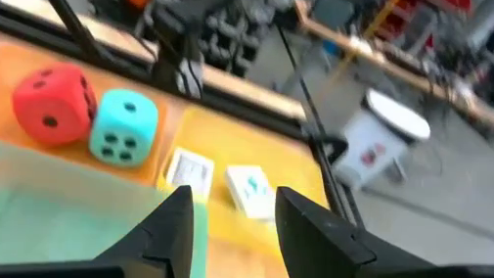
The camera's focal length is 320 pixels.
The yellow tray at (228, 140) lies at roughly 55.7 centimetres from the camera.
The z-distance from the camera to the red die at (54, 100) is 36.9 centimetres.
The physical width of the teal die at (125, 120) comes out to 7.8 centimetres.
From the image, the width of the red die at (54, 100) is estimated at 9.7 centimetres.
